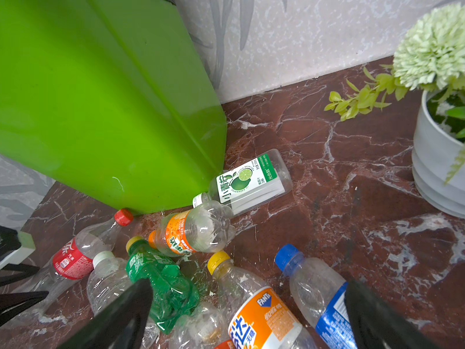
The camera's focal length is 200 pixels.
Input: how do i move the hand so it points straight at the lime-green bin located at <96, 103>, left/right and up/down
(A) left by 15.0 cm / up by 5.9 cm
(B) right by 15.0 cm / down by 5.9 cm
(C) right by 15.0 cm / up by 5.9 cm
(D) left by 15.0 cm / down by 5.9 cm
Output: (A)
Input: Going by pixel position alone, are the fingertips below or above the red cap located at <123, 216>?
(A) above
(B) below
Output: (B)
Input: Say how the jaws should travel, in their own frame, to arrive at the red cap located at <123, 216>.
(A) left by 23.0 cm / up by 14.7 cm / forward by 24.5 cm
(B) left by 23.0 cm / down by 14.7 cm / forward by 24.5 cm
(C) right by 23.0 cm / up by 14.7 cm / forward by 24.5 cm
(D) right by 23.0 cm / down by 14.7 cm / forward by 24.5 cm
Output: (B)
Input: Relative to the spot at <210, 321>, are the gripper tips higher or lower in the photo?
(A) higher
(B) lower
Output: (A)
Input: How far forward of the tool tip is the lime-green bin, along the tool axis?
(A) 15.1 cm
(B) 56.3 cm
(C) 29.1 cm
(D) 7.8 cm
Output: (A)
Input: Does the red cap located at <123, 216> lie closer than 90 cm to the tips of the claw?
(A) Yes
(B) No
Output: (A)
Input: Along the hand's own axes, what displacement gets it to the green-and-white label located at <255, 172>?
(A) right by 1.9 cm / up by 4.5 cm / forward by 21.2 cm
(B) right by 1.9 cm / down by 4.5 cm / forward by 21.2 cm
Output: (B)
